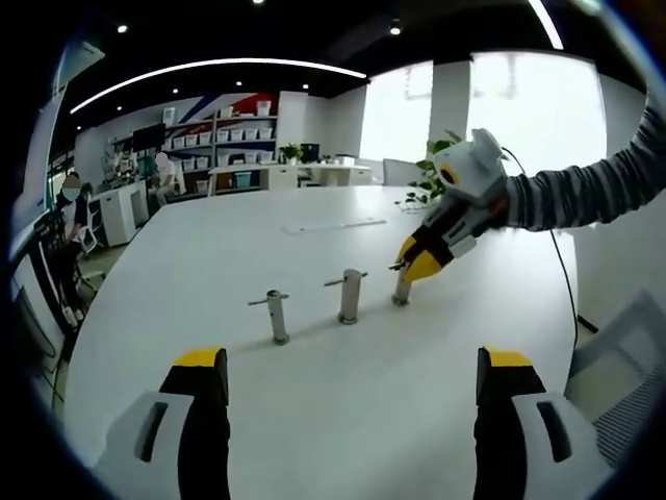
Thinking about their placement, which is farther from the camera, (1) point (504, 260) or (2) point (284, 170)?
(2) point (284, 170)

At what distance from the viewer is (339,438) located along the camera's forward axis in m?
0.13

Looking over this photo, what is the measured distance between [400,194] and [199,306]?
1.14 metres

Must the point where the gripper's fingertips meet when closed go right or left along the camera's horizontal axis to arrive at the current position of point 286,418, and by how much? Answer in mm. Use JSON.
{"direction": "left", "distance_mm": 52}

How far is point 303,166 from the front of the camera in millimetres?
2975

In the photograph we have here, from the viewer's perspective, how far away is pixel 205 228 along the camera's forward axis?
495mm

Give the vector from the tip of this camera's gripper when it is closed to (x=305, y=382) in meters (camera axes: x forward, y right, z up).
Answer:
(0.058, -0.041, -0.058)

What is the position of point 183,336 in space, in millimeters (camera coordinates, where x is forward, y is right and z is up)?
(189, -188, -94)

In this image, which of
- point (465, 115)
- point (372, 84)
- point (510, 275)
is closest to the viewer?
point (510, 275)

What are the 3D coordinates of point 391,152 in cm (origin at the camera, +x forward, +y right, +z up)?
(358.2, 80.7, 183.5)

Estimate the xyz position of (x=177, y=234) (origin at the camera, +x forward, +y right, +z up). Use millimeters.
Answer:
(444, -439, 53)

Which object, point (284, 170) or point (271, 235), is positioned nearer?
point (271, 235)

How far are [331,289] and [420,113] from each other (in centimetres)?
361.9

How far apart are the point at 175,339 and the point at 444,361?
12.03 inches

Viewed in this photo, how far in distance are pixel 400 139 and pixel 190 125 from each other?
474.8 centimetres

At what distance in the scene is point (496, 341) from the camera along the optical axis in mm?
224

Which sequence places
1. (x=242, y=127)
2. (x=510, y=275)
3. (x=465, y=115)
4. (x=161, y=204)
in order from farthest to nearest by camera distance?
(x=242, y=127) → (x=161, y=204) → (x=465, y=115) → (x=510, y=275)

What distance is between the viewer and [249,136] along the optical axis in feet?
13.81

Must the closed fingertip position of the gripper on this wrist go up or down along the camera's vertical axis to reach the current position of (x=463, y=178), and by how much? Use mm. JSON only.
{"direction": "up", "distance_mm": 138}

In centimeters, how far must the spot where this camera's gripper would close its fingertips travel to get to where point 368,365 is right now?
10.0

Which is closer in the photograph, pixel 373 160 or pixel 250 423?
pixel 250 423

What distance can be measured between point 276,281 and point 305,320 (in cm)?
9.5

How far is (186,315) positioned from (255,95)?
6.02 metres

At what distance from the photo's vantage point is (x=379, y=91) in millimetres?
3490

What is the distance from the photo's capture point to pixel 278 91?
430.9 centimetres

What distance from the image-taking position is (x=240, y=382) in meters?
0.16

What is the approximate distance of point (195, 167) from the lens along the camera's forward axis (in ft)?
12.70
